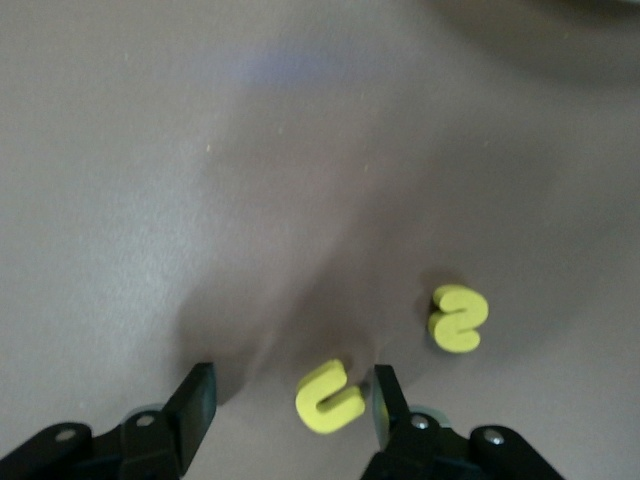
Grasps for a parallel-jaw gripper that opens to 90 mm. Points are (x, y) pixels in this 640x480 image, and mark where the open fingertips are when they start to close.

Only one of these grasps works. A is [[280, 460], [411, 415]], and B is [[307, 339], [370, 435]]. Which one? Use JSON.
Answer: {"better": "B", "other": "misses"}

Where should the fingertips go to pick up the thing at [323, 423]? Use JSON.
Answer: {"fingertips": [[278, 424], [376, 366]]}

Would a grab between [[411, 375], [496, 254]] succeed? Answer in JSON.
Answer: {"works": true}

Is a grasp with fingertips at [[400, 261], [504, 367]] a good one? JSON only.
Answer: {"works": true}

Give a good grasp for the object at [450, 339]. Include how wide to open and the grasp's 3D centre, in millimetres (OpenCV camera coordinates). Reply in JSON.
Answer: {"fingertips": [[405, 310], [504, 319]], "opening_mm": 41, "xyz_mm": [53, 29, 154]}

